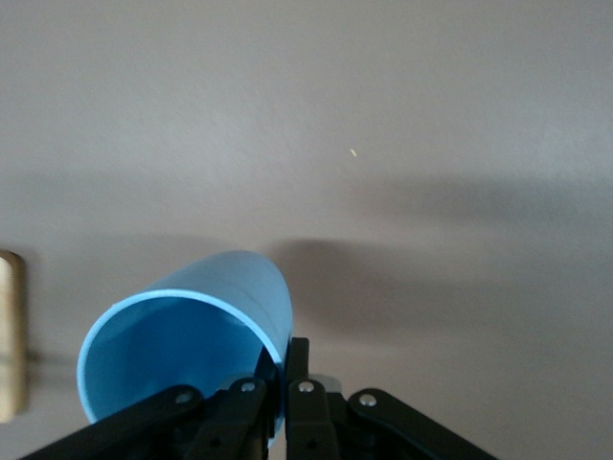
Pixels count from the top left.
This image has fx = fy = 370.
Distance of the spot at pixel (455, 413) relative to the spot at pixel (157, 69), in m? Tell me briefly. The distance is about 0.354 m.
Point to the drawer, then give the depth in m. I don't see the drawer anywhere in the frame.
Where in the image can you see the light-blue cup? (192, 331)
